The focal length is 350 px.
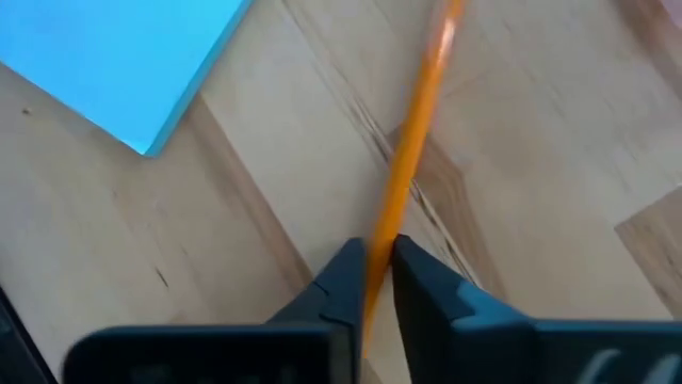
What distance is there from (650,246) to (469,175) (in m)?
0.057

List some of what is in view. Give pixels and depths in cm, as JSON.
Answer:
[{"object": "orange pencil", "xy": [419, 117], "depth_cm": 10.1}]

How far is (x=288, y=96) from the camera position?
105 mm

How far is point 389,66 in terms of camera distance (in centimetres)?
10.3

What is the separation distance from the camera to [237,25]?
0.345 feet

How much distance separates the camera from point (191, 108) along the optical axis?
107 millimetres

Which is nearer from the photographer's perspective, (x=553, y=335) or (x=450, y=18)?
(x=553, y=335)

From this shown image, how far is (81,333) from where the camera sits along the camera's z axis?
11.2 cm

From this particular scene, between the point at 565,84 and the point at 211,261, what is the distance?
0.119 m

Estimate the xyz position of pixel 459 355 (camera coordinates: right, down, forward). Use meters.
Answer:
(0.019, 0.026, 0.056)

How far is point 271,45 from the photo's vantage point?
105 mm

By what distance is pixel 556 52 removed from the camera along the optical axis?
0.101 meters

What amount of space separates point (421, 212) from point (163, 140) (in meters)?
0.083

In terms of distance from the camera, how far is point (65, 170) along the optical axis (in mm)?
110

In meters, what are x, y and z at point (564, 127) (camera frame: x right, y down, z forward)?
(0.064, -0.020, 0.101)

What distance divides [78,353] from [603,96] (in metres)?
0.130

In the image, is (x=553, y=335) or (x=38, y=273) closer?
(x=553, y=335)
